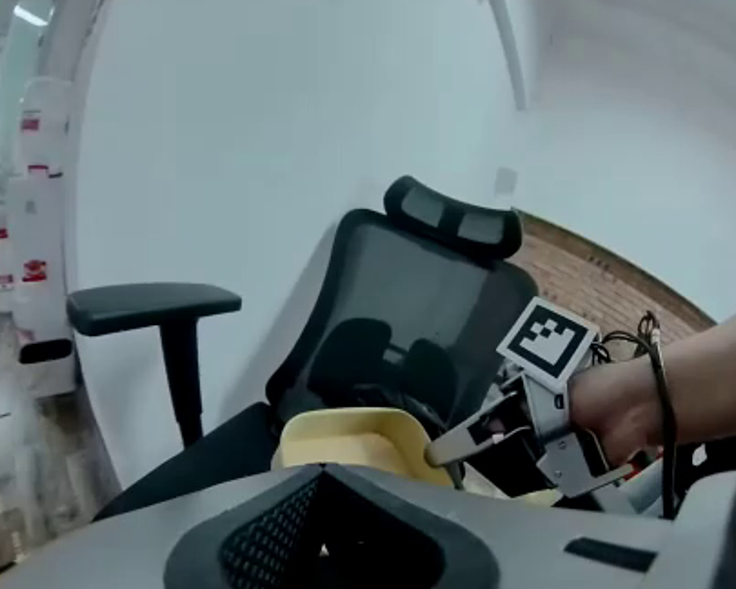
Checking: how far is the spot at (x=95, y=493) from my camera right now?
a. 11 inches
b. 55 inches
c. 32 inches
d. 19 inches
Answer: d
Is the spot at (x=395, y=431) or is the spot at (x=444, y=382) the farther one from the camera?
a. the spot at (x=444, y=382)
b. the spot at (x=395, y=431)
Answer: a
is the spot at (x=111, y=368) closer than 30 inches to the camera
a. No
b. Yes
Answer: b
Which is nearer to the camera, would you say: the spot at (x=231, y=409) or the spot at (x=378, y=446)?
a. the spot at (x=378, y=446)
b. the spot at (x=231, y=409)
Answer: a
Let me check the distance from the spot at (x=378, y=446) to the spot at (x=95, y=493).
a. 82 inches
b. 39 inches
Answer: b
